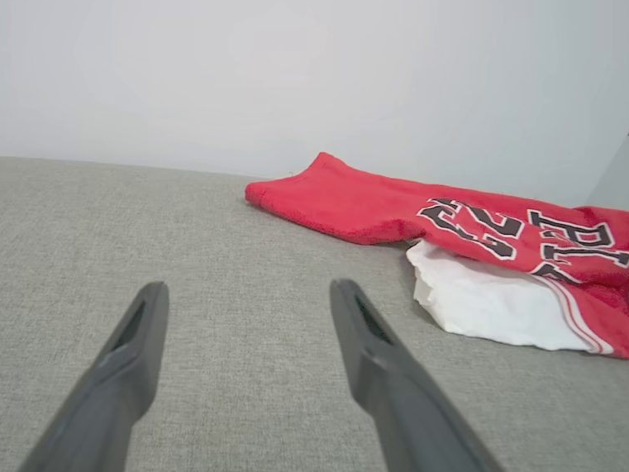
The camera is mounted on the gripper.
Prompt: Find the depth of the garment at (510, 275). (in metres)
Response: 0.351

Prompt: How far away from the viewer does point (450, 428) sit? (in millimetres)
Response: 67

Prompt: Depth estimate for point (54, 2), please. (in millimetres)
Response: 439

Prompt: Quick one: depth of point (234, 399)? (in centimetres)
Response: 21.7

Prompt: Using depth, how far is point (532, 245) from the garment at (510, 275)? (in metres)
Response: 0.045

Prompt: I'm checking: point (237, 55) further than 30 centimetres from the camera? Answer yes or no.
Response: Yes.

